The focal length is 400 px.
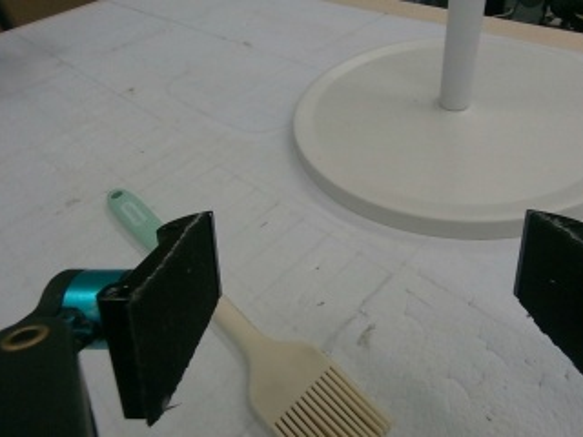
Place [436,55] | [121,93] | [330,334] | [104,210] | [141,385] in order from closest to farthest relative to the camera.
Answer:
[141,385] → [330,334] → [104,210] → [436,55] → [121,93]

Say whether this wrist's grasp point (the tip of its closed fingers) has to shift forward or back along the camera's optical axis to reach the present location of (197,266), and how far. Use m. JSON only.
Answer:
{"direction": "back", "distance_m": 0.021}

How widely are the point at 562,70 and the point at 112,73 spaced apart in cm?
38.3

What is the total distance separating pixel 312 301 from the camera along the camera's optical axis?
0.573 feet

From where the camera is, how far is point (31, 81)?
409 millimetres

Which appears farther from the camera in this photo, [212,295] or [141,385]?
[212,295]

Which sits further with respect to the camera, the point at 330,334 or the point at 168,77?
the point at 168,77

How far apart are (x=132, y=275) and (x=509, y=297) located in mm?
148

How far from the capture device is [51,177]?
0.280 metres

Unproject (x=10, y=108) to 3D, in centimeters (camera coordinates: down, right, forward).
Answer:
(-9.7, -24.7, 37.0)

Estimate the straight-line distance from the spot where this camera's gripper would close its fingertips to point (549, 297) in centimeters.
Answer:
4.9

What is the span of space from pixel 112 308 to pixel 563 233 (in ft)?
0.289

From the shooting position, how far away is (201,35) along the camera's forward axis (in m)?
0.433

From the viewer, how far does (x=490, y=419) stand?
0.129m

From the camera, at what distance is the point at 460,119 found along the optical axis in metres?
0.232

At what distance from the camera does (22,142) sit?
0.321 m

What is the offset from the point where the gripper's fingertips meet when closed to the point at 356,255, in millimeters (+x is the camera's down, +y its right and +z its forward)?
(11, 13, 77)

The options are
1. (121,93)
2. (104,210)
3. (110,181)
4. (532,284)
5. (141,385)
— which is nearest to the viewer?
(141,385)

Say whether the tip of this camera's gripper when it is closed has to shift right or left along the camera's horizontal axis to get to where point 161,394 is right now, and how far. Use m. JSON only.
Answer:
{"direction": "left", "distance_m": 0.042}

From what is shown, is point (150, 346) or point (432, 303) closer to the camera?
point (150, 346)

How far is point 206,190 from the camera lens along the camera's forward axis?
243 millimetres

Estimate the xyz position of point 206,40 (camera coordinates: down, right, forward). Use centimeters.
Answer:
(-18.5, -8.7, 41.9)

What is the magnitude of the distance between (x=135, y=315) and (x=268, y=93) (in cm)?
27.4

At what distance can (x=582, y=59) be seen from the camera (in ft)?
0.927

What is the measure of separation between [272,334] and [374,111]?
0.518ft

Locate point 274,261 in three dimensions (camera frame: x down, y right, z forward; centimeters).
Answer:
(2.1, -0.8, 19.4)

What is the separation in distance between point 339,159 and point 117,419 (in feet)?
0.522
